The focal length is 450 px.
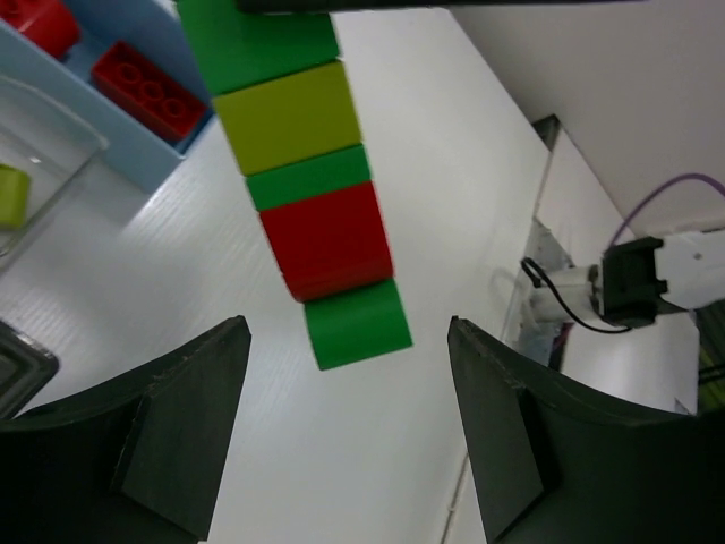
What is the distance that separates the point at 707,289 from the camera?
413 millimetres

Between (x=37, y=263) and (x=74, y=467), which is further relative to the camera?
(x=37, y=263)

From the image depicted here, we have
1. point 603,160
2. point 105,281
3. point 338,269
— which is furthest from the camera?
point 603,160

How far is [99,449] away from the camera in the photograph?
0.068 meters

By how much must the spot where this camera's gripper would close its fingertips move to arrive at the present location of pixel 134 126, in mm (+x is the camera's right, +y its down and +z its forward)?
(-117, -96, 85)

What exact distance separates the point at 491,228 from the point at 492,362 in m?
0.470

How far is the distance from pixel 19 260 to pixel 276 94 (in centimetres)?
23.5

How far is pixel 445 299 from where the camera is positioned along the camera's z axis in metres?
0.473

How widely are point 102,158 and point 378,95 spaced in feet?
0.917

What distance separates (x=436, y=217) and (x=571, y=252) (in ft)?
0.936

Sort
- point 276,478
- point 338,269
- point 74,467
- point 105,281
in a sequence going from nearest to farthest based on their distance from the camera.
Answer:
1. point 74,467
2. point 338,269
3. point 105,281
4. point 276,478

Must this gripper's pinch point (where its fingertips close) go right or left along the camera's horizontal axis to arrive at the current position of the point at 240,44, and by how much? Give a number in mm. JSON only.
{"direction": "left", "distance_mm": 21}

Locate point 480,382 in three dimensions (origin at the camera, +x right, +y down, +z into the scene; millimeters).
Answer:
(28, 27, 110)

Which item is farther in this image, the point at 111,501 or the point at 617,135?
the point at 617,135

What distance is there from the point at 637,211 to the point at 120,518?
877 millimetres

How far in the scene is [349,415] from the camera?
0.373m

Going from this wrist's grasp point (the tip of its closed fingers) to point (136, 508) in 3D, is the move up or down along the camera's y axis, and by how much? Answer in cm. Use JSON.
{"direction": "down", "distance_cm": 2.4}

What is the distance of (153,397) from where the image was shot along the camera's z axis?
8.5cm

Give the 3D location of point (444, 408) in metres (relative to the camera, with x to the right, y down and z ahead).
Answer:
(0.078, 0.136, 0.444)

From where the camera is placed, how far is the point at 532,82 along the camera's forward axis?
653 millimetres

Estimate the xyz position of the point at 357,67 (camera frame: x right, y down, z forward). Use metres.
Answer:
(-0.010, -0.208, 0.448)

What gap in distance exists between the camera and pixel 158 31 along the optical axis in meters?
0.268

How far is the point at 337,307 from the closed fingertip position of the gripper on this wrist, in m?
0.010

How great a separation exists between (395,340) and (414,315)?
300 mm

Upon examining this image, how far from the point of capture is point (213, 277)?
32.1 centimetres

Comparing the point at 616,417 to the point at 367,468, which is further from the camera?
the point at 367,468

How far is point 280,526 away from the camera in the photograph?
1.052ft
